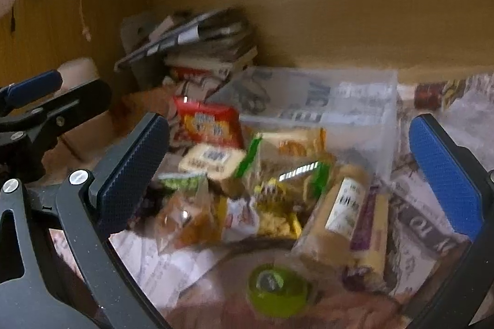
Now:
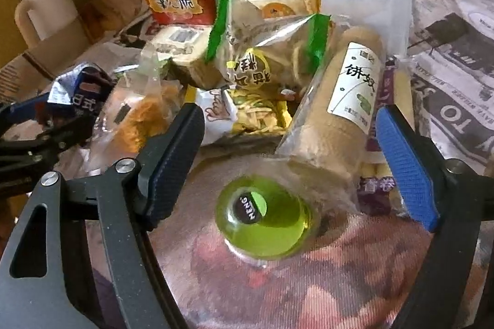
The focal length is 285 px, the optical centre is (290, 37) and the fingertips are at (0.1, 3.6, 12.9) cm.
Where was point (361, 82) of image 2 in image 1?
[349, 207]
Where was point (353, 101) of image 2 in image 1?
[342, 221]
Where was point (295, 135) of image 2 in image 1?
[303, 240]
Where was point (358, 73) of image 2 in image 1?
[348, 201]
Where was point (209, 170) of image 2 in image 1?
[238, 258]
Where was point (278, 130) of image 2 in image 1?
[290, 234]
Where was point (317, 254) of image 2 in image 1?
[314, 313]
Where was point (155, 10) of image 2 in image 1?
[190, 131]
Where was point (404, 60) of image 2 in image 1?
[388, 182]
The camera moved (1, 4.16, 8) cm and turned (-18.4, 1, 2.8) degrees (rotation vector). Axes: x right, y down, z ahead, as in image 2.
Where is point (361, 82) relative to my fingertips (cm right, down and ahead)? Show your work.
Match in image 1: (349, 207)
Lens distortion: too large to triangulate
Depth ≈ 15.5 cm
Right of the camera = (x − centre x) × depth ÷ focal length = (361 − 290) × 15.5 ÷ 285 = 3.9 cm
Down from the camera = (y − centre y) × depth ÷ focal length = (82 − 37) × 15.5 ÷ 285 = 2.4 cm
Offset = (right, down, depth) − fingertips = (3.9, 2.4, 15.5) − (0.1, 3.6, 12.9) = (3.8, -1.2, 2.6) cm
Between the fingers? no
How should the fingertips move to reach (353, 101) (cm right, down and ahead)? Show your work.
Match in image 1: (342, 221)
Lens distortion: too large to triangulate
Depth ≈ 14.5 cm
Right of the camera ≈ 3.3 cm
Down from the camera ≈ 3.4 cm
Offset = (right, down, depth) − fingertips = (3.3, 3.4, 14.5) − (0.1, 3.6, 12.9) = (3.2, -0.2, 1.6) cm
Between the fingers? no
